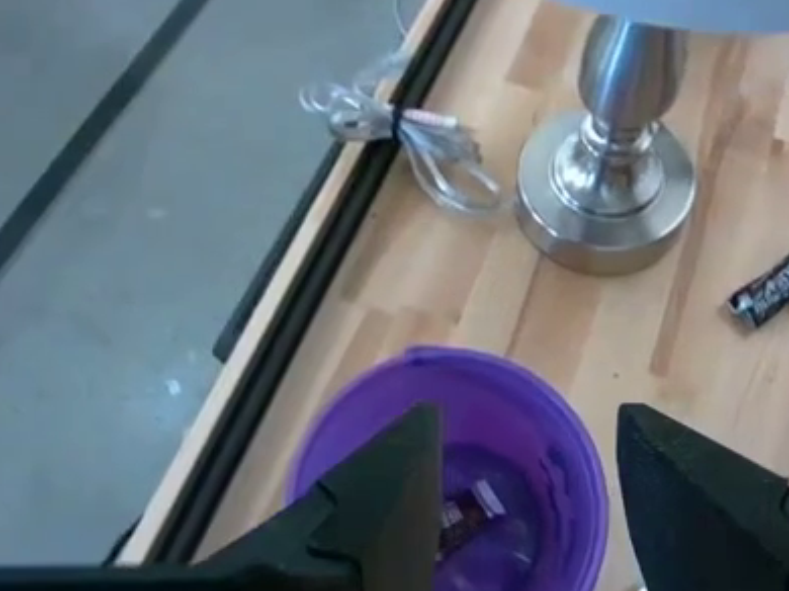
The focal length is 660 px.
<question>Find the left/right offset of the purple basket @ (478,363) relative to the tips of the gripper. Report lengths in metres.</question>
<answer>0.008 m to the left</answer>
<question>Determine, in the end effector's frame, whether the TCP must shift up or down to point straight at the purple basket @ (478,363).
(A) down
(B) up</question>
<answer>(A) down</answer>
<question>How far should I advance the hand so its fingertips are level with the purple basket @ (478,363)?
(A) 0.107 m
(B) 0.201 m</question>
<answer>(B) 0.201 m</answer>
